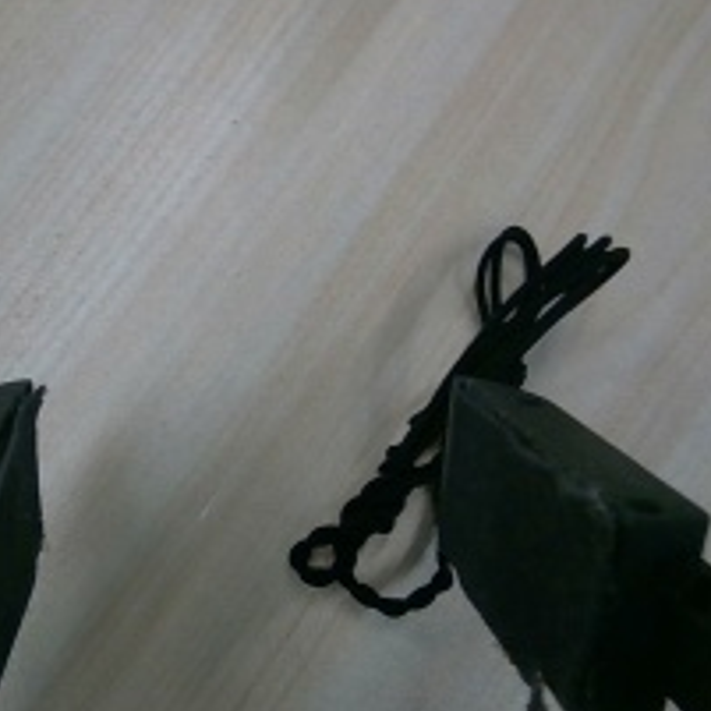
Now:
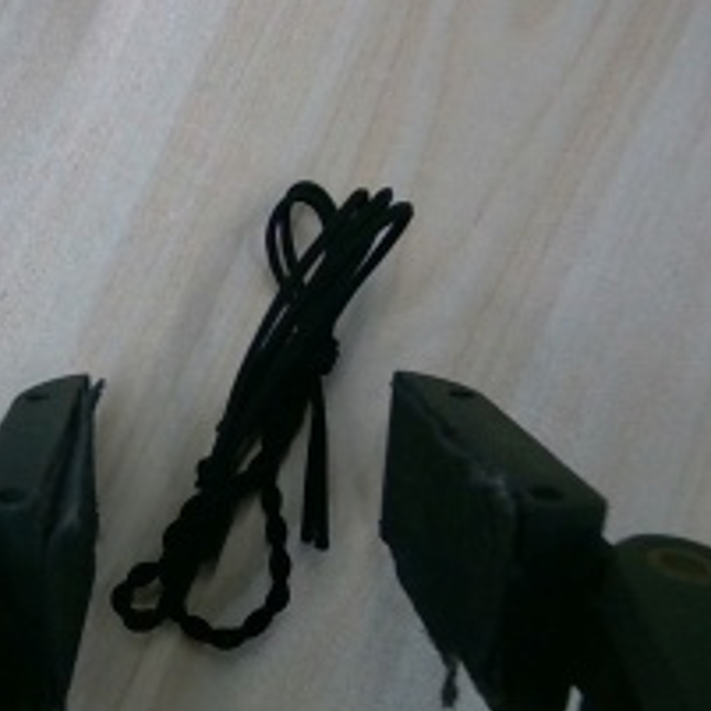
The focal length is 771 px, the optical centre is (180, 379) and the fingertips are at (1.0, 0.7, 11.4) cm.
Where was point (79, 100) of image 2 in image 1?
[326, 129]
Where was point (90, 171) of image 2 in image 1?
[328, 187]
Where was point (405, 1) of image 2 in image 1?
[621, 95]
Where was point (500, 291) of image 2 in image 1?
[673, 354]
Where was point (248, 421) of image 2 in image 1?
[435, 422]
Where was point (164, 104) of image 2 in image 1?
[400, 143]
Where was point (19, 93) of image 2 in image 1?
[277, 113]
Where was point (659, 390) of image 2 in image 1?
out of view
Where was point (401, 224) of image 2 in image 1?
[611, 270]
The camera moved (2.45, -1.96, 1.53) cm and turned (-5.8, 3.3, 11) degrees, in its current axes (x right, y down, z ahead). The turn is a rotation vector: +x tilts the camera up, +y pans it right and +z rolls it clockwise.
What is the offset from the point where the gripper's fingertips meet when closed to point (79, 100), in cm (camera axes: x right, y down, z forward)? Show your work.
In image 1: (326, 129)
Lens distortion: small
Corrected for the turn = (326, 129) rotated by (5.8, -3.3, -11) degrees = (226, 22)
Disparity in x = 226 - 79 = 147 px
Pixels from centre = 226 - 180 = 46 px
Depth = (focal length · move right - pixels from centre · move ahead) / disparity = (771 · 2.45 - 46 · 1.53) / 147 = (1888.95 - 70.38) / 147 = 1818.57 / 147 = 12.4 cm
Right of the camera = (x - centre x) · depth / focal length = (79 - 180) · 12.4 / 771 = -1.6 cm
Down from the camera = (y - centre y) · depth / focal length = (100 - 379) · 12.4 / 771 = -4.5 cm
From the fingertips = (right, down, depth) - fingertips = (-1.6, -4.5, 12.4) - (1.0, 0.7, 11.4) = (-2.6, -5.2, 1.0) cm
Would closing now pinch that exact spot? no
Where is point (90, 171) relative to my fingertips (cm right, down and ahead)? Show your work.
In image 1: (328, 187)
Lens distortion: small
Corrected for the turn = (328, 187) rotated by (5.8, -3.3, -11) degrees = (239, 83)
Disparity in x = 239 - 90 = 149 px
Pixels from centre = 239 - 180 = 59 px
Depth = (focal length · move right - pixels from centre · move ahead) / disparity = (771 · 2.45 - 59 · 1.53) / 149 = (1888.95 - 90.27) / 149 = 1798.68 / 149 = 12.1 cm
Right of the camera = (x - centre x) · depth / focal length = (90 - 180) · 12.1 / 771 = -1.4 cm
Down from the camera = (y - centre y) · depth / focal length = (171 - 379) · 12.1 / 771 = -3.3 cm
From the fingertips = (right, down, depth) - fingertips = (-1.4, -3.3, 12.1) - (1.0, 0.7, 11.4) = (-2.4, -4.0, 0.7) cm
Would closing now pinch that exact spot? no
